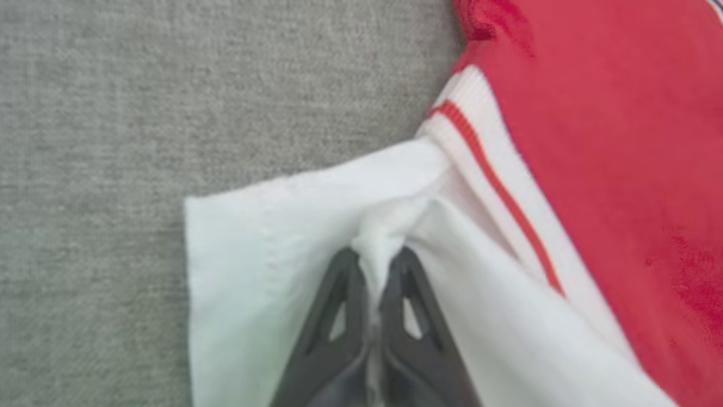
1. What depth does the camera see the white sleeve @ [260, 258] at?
4.1 in
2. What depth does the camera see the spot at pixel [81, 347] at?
3.7 in
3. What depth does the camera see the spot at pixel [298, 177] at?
4.3 in
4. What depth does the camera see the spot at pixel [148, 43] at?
4.3 in
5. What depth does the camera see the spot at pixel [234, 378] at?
4.0 in
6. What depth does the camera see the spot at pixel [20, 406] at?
3.5 in
